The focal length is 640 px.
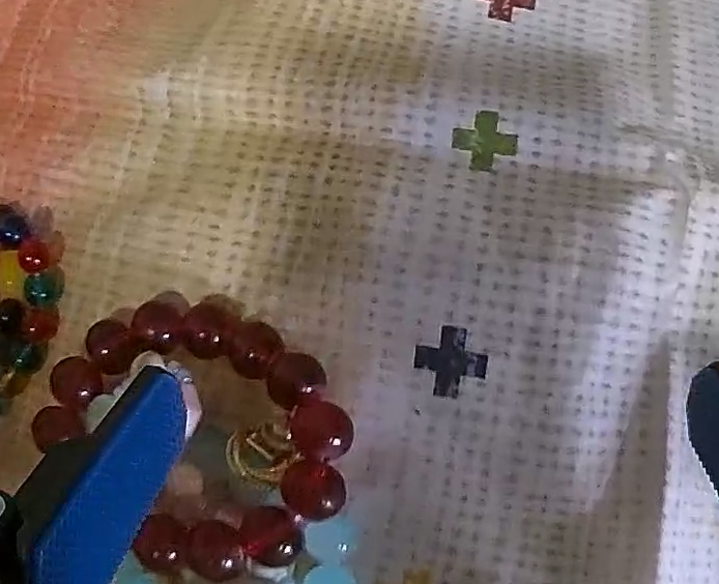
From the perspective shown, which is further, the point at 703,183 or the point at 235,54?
the point at 235,54

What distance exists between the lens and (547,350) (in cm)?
14.2

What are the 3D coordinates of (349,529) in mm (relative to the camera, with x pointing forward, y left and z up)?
(135, 3, -53)

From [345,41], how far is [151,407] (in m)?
0.119

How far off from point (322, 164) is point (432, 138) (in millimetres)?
29

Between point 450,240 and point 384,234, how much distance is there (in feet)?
0.052

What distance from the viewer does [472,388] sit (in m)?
0.142

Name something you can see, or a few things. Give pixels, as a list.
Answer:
- red bracelet (240, 343)

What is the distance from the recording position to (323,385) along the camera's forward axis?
14.2cm

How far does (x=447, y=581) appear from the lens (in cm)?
12.9

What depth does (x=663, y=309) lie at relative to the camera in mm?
141

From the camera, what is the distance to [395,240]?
15.4cm

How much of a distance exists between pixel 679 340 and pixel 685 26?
103 millimetres

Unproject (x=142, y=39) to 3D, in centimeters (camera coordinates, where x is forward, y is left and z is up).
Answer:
(18.1, 7.0, 7.6)

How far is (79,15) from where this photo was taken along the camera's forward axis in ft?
0.618

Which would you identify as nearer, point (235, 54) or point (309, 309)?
point (309, 309)

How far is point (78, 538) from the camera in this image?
77 mm
